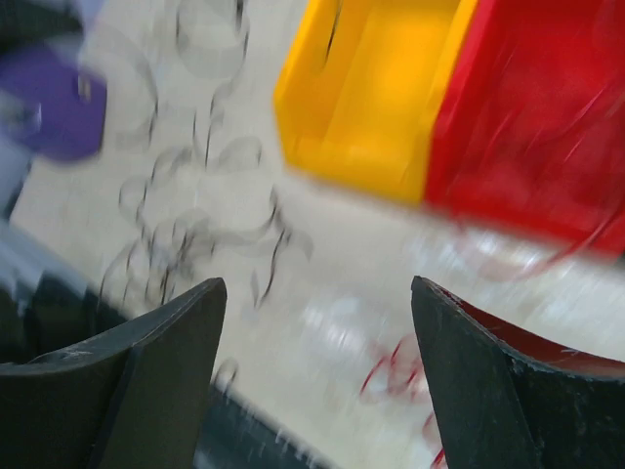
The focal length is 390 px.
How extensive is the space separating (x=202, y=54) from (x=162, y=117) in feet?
0.282

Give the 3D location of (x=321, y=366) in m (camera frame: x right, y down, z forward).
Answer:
(0.001, 0.105, 0.320)

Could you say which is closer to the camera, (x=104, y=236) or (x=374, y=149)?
(x=374, y=149)

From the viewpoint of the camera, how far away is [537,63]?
0.927ft

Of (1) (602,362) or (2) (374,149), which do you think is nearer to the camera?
(1) (602,362)

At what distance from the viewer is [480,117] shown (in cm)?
29.6

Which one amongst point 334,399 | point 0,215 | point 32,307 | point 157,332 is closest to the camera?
point 157,332

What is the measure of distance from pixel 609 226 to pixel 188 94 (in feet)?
1.355

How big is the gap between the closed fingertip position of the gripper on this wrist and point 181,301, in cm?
5.4

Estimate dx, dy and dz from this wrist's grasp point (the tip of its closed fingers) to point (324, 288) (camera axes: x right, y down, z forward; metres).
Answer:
(0.005, 0.024, 0.182)

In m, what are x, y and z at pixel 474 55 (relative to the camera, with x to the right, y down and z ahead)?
(0.098, -0.118, 0.242)

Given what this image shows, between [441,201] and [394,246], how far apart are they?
0.066 meters

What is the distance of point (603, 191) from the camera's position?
0.225 metres

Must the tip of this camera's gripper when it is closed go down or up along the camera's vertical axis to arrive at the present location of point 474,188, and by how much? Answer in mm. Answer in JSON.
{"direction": "up", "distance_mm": 56}

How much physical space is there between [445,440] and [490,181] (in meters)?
0.220

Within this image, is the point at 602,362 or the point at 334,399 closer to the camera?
the point at 602,362

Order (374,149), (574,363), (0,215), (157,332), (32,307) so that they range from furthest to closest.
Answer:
(0,215) > (32,307) > (374,149) > (157,332) > (574,363)

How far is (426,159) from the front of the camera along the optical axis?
0.248 meters

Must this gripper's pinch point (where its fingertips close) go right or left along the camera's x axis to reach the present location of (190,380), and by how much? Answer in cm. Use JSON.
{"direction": "left", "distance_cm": 3.6}

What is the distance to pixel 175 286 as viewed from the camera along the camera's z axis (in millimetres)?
394

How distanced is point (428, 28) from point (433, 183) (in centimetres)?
15.4

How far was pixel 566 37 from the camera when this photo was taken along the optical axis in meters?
0.267

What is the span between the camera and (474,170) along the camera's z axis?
0.287m

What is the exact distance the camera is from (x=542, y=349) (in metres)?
0.080

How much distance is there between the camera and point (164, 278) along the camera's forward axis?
40.1 cm

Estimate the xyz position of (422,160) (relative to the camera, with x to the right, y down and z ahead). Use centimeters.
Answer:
(6.6, -5.2, 25.0)

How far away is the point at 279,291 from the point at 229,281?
5.6cm
